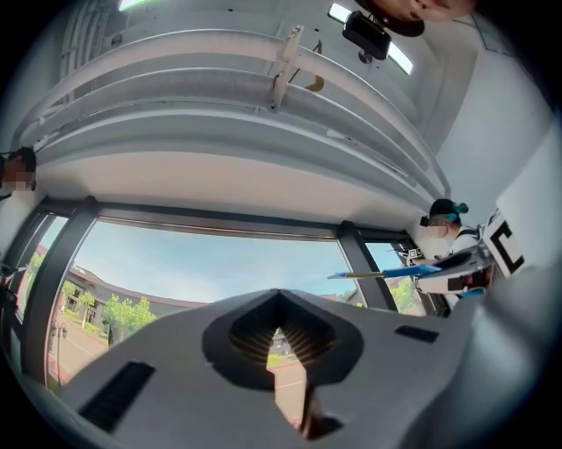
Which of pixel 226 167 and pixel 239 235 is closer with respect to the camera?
pixel 226 167

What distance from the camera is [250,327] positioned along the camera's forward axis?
0.071 m

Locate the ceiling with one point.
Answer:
(219, 105)

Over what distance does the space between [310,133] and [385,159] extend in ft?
1.938

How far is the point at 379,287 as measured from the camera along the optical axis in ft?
1.665

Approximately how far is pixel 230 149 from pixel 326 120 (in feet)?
1.583

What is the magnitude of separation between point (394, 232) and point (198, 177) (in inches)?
58.22

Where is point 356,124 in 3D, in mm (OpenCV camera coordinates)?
(406, -536, 537)

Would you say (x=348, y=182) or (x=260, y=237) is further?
(x=260, y=237)

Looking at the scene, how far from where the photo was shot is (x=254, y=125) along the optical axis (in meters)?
0.469

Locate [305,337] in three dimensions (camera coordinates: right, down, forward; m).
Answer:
(0.018, 0.076, 0.073)

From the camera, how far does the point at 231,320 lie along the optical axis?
2.33 inches

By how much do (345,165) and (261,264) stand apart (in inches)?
28.45

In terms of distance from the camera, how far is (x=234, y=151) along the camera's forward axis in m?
0.436

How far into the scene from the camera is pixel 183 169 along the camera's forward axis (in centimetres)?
42.8

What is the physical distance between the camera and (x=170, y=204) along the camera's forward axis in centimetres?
54.6

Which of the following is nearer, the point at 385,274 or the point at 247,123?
the point at 385,274

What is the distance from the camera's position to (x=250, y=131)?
1.526ft
